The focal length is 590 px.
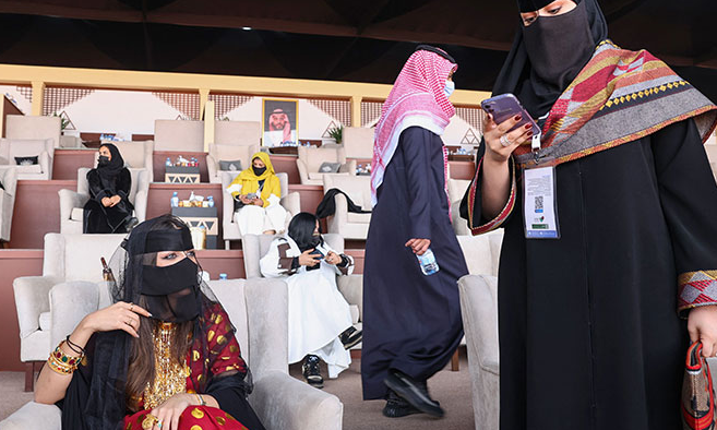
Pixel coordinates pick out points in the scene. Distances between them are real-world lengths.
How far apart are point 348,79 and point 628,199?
502 inches

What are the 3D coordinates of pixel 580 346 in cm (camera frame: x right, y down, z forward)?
(38, 22, 100)

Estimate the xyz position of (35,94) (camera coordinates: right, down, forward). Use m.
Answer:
(-5.75, -2.15, 10.72)

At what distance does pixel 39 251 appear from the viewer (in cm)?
353

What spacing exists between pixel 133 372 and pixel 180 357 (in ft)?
0.37

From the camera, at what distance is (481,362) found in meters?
1.66

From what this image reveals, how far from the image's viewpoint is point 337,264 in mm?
3490

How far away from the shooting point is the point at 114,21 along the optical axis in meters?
10.6

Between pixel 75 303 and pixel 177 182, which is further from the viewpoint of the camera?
pixel 177 182

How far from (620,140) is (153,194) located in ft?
17.0

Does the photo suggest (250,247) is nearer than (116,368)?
No

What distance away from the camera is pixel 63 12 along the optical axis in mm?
9979

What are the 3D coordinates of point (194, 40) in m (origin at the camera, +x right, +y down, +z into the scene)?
(-3.20, -3.41, 11.68)

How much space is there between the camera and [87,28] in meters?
11.3

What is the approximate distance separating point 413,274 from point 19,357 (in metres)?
2.49

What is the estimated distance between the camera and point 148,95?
12331mm

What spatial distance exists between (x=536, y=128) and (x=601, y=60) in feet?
0.59

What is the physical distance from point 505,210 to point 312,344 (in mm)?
2127

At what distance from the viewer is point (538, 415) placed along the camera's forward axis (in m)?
1.02

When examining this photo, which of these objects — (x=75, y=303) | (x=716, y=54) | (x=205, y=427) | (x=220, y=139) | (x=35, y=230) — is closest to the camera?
(x=205, y=427)

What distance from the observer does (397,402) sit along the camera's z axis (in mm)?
2249

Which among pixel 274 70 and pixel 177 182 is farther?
pixel 274 70

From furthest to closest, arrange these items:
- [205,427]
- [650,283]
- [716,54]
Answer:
[716,54] → [205,427] → [650,283]
